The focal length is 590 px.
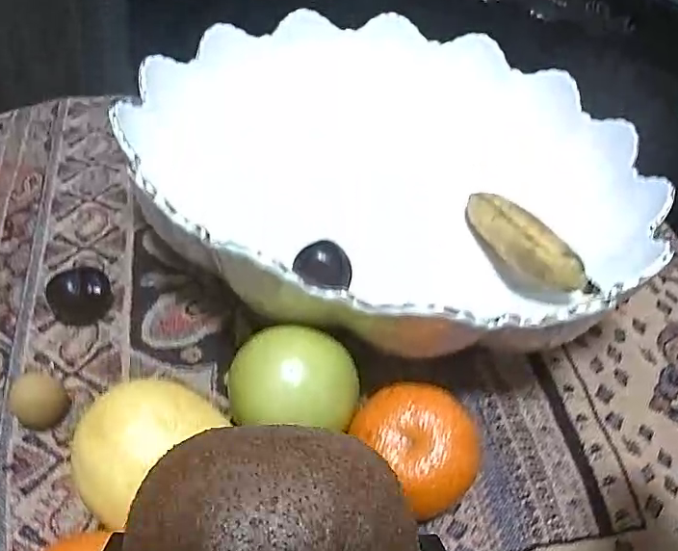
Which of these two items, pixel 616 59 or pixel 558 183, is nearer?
pixel 558 183

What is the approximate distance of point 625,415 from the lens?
25.3 centimetres

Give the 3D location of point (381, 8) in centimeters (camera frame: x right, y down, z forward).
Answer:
(4.2, -23.7, 48.5)

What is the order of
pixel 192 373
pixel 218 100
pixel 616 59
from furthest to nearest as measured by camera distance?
pixel 616 59, pixel 218 100, pixel 192 373

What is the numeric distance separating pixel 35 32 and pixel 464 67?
0.42 metres

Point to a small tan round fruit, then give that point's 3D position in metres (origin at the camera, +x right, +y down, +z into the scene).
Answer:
(38, 400), at (-0.116, 0.045, 0.204)

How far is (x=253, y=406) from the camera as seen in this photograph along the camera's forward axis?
0.20 metres

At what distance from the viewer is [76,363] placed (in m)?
0.24

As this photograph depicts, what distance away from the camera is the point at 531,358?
0.890ft

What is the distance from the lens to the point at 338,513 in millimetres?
86

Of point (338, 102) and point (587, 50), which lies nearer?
point (338, 102)

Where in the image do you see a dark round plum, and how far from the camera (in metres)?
[321, 264], 0.258 metres

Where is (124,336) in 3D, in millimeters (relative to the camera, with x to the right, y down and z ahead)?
(-96, 26, 253)

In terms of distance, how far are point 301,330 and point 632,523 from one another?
15.9cm

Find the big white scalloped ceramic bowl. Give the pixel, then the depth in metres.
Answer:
(616, 164), 0.317 metres

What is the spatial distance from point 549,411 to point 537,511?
5.1cm

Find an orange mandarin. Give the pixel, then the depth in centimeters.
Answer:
(425, 444), 19.2 centimeters

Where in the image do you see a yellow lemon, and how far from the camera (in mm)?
[126, 438], 163 mm

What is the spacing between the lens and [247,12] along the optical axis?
0.53 metres

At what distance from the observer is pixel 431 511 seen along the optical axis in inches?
7.60

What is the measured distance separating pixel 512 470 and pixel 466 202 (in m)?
0.15

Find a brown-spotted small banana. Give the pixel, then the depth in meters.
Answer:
(525, 243), 0.273 meters

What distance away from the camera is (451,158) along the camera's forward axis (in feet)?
1.21
